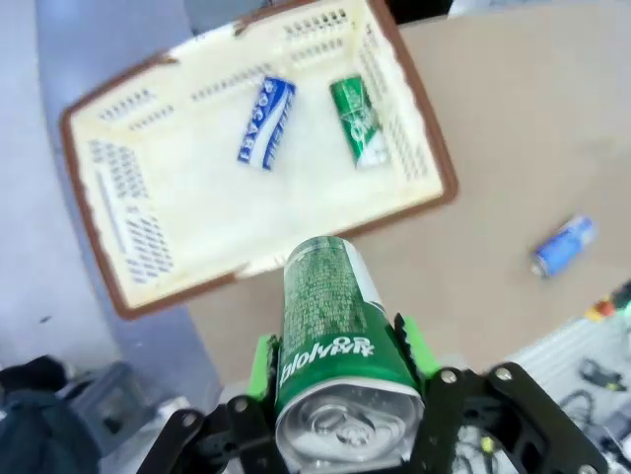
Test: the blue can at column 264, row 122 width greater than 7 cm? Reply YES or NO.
NO
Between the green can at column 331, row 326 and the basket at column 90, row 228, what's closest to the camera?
the green can
